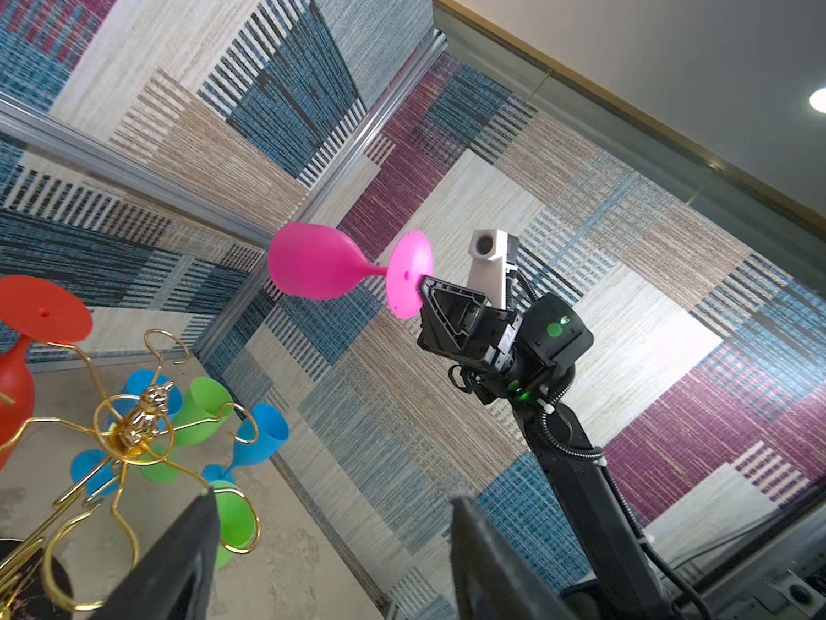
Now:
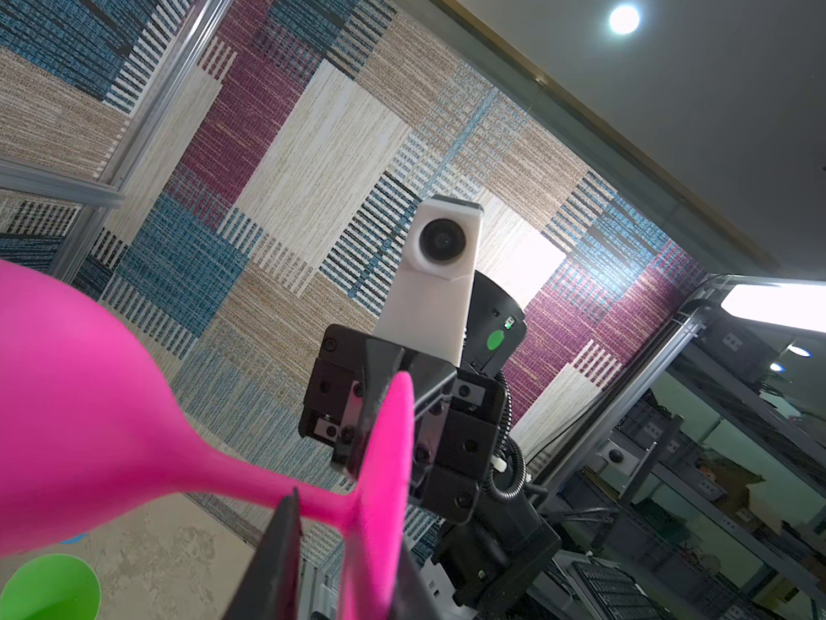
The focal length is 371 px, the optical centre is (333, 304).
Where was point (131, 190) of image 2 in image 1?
hidden
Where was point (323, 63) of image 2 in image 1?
[466, 151]
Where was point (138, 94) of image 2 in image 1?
[319, 174]
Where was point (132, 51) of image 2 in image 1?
[322, 145]
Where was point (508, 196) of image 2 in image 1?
[649, 273]
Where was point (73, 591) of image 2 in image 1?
[235, 519]
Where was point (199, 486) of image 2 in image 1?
moved
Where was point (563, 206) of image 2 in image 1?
[717, 287]
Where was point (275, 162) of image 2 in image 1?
[416, 228]
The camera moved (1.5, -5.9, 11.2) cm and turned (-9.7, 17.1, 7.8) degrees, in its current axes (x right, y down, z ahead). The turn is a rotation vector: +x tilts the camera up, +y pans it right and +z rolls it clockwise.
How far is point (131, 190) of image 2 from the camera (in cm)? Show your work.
Same point in image 1: hidden, so can't triangulate
Estimated depth ≈ 73.5 cm
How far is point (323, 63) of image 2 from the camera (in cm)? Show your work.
Same point in image 1: (466, 151)
Lens distortion: small, but non-square pixels can throw off triangulation
Estimated depth ≈ 67.1 cm
